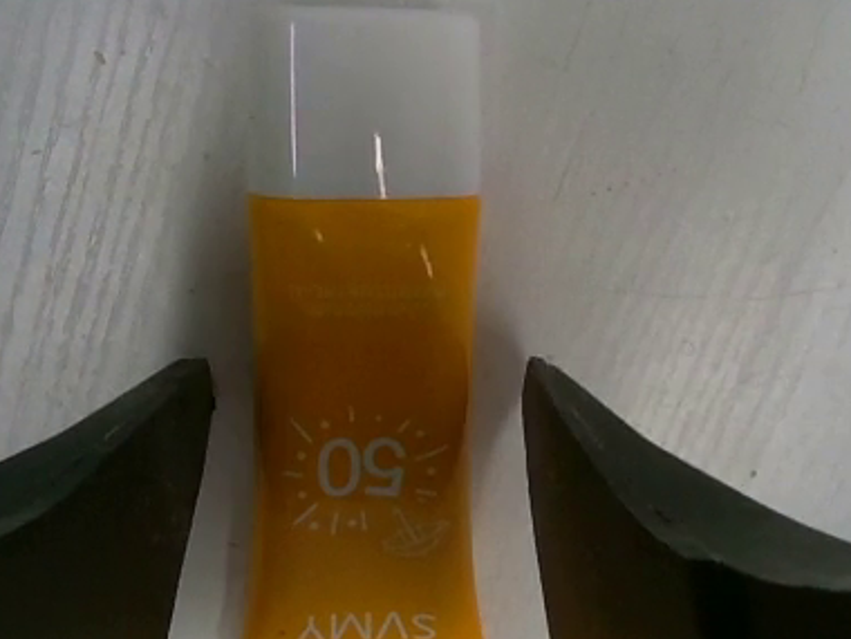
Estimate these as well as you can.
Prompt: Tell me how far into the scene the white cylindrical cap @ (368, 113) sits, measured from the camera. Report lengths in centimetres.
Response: 12.6 centimetres

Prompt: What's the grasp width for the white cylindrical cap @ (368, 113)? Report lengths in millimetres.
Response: 32 millimetres

